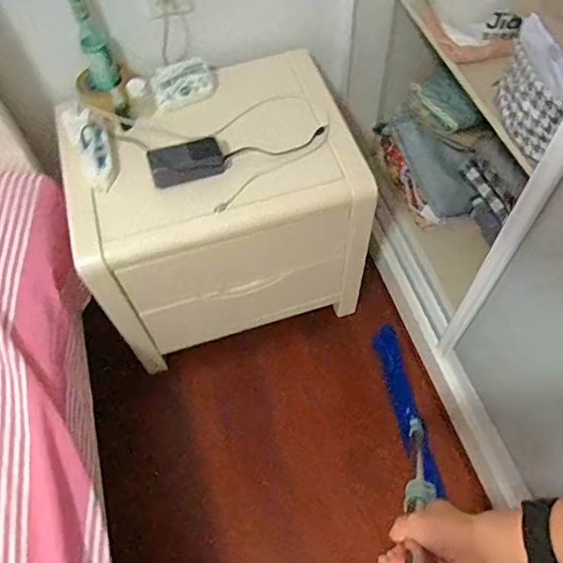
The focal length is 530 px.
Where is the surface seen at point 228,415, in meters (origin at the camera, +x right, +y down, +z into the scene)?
(-0.132, 0.336, 1.319)

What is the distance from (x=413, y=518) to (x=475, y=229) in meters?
1.035

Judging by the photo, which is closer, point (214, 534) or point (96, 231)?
point (96, 231)

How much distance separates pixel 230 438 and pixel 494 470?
604 mm

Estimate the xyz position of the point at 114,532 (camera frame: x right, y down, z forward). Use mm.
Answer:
(-351, 528, 1109)

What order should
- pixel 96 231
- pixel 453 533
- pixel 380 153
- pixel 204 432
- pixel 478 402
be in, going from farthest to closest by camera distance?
pixel 380 153 > pixel 204 432 > pixel 478 402 > pixel 96 231 > pixel 453 533

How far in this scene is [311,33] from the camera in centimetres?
144.6

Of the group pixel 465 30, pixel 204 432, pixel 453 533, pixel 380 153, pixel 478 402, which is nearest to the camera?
pixel 453 533

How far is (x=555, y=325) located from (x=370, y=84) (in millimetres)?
1007

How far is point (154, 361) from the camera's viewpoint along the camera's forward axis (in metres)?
1.277

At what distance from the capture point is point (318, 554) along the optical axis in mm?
1203

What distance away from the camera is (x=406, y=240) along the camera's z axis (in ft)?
4.755

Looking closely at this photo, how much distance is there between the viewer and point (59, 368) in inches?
34.38

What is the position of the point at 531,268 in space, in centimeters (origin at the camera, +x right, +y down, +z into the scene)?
(35.6, -1.8, 75.2)

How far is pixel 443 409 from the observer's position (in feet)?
4.234

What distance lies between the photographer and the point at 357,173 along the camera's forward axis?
1021 millimetres

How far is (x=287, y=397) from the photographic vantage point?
1365 millimetres

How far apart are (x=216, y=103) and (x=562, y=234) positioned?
0.840 meters

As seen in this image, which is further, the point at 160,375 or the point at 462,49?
the point at 160,375

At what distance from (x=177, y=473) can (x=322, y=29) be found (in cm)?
120.0

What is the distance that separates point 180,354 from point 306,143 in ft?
2.033

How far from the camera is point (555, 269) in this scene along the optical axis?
0.718 metres

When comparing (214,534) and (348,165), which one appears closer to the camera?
(348,165)
